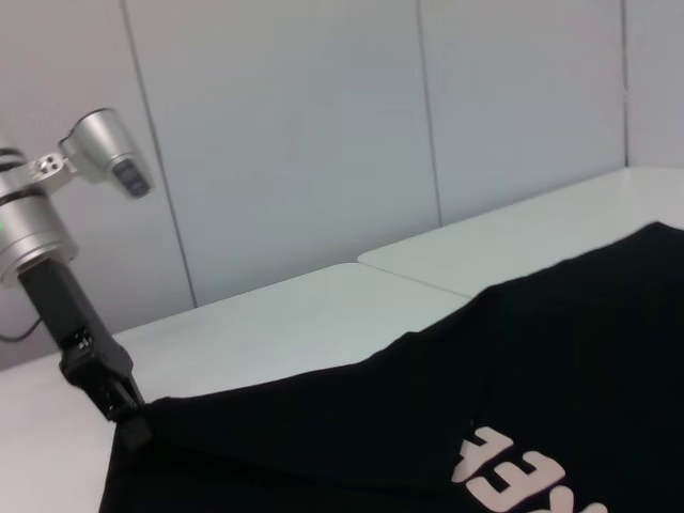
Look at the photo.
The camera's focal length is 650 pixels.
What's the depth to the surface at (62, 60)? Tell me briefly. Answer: Around 29.3 inches.
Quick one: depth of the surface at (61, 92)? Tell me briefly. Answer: Approximately 29.6 inches.
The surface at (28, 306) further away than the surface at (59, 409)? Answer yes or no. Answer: Yes.
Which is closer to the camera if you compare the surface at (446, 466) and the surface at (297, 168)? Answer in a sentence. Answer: The surface at (446, 466) is nearer the lens.
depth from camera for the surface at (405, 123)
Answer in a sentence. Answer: The camera is 37.4 inches from the surface at (405, 123).
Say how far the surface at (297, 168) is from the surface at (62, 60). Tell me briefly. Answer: About 12.3 inches.
